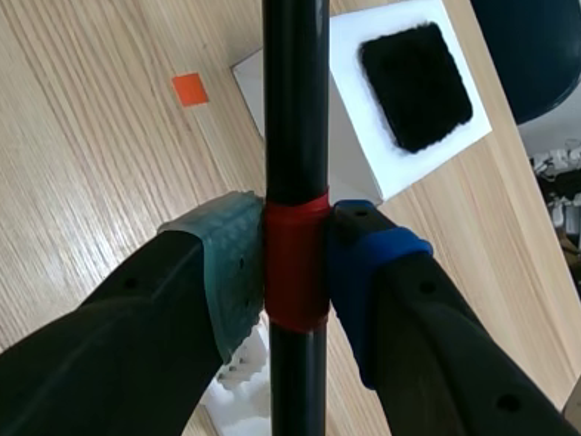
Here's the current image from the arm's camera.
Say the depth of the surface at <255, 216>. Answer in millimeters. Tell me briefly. 119 mm from the camera.
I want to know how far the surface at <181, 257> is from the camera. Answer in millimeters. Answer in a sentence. Its depth is about 96 mm.
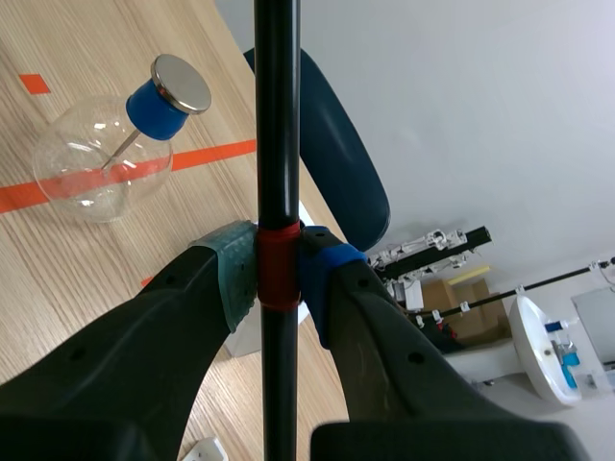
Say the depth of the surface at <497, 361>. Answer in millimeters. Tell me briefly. 2157 mm from the camera.
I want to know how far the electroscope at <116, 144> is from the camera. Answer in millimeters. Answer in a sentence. Its depth is about 276 mm.
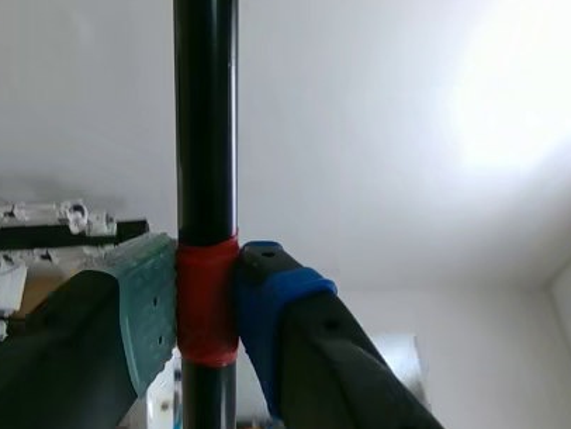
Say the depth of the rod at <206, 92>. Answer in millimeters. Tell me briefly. 109 mm from the camera.
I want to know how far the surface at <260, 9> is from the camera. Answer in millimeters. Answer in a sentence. Its depth is about 1281 mm.
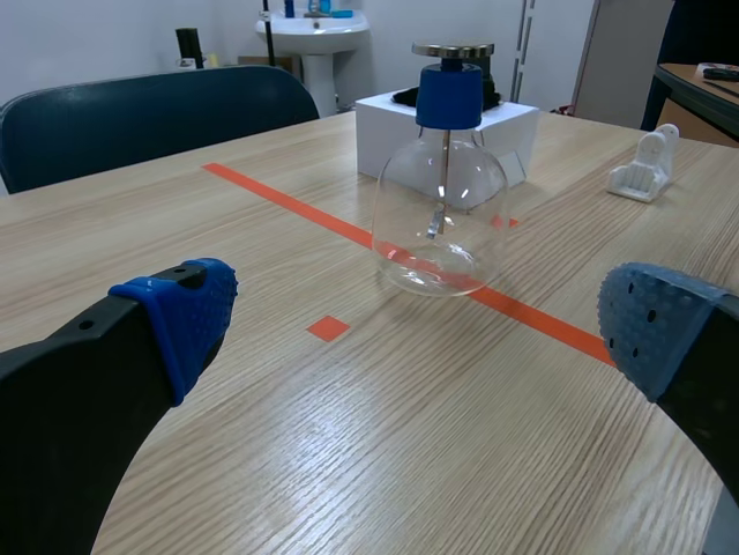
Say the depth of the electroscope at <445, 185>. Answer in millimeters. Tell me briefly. 267 mm from the camera.
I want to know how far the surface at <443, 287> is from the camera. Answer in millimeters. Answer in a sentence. Its depth is about 300 mm.
